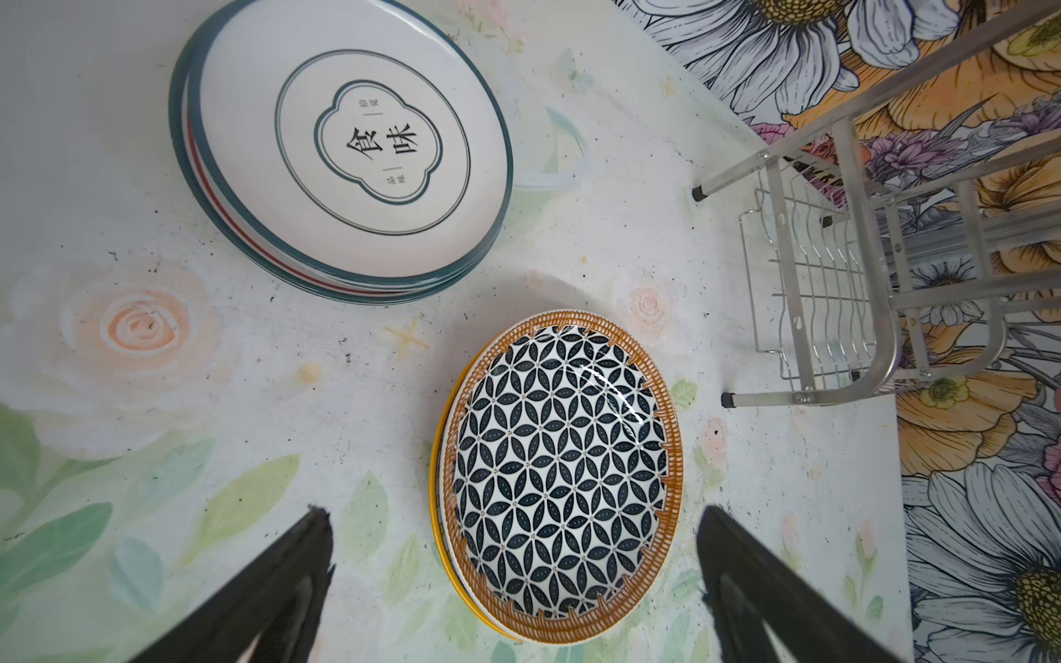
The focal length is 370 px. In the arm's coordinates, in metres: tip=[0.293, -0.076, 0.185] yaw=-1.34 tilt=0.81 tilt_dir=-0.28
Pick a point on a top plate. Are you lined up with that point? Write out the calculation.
Top plate: at (351, 136)
Going straight down, the gripper lands at: (391, 459)
Offset right in the image ≈ -0.043 m
Offset up in the image ≈ 0.184 m
Image right, in the arm's axes = (cos(yaw), sin(yaw)) = (cos(-1.34), sin(-1.34)) = (0.229, -0.973)
Image up, in the arm's axes = (-sin(yaw), cos(yaw)) = (0.973, 0.229)
Move = offset right × image right + offset up × image up = -0.043 × (0.229, -0.973) + 0.184 × (0.973, 0.229) = (0.169, 0.084) m
New position = tip + move = (0.293, -0.076) + (0.169, 0.084) = (0.462, 0.008) m
Distance to move = √(0.169² + 0.084²) = 0.189 m
Lined up (within 0.02 m)? 0.189 ≥ 0.02, so no
